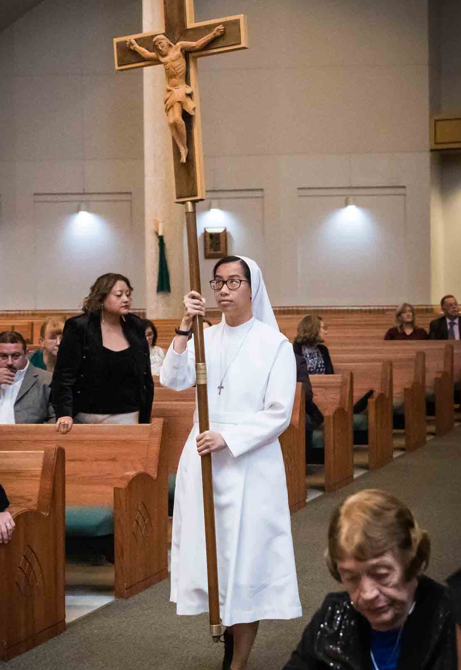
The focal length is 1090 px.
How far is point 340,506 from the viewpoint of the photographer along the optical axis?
6.87 feet

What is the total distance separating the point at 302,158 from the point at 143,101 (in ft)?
9.73

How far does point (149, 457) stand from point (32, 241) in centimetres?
1479

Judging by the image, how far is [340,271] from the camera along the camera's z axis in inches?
768

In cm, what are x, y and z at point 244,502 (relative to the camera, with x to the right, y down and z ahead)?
(5, 58, 378)

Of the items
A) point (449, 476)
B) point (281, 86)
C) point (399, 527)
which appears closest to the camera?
point (399, 527)

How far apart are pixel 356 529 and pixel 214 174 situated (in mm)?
17716

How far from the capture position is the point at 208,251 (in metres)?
19.3

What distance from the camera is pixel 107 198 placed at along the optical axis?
774 inches

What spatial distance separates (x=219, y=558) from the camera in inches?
149

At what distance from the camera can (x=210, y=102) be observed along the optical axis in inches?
763

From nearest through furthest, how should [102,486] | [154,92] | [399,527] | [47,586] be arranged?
[399,527] < [47,586] < [102,486] < [154,92]

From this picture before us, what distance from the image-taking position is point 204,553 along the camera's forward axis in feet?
12.5

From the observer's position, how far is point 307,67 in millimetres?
19112

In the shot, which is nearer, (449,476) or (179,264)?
(449,476)

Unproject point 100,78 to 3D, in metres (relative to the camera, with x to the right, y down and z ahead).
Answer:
(-2.32, -4.55, 19.36)

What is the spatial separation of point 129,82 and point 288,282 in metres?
4.53

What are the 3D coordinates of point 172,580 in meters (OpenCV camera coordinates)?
(-0.20, 0.86, 3.86)

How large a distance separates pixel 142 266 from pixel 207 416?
52.4ft

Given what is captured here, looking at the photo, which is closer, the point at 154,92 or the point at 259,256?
the point at 154,92

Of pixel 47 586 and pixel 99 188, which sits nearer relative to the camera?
pixel 47 586

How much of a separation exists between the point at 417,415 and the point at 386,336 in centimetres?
250

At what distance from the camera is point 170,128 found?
13.1 ft
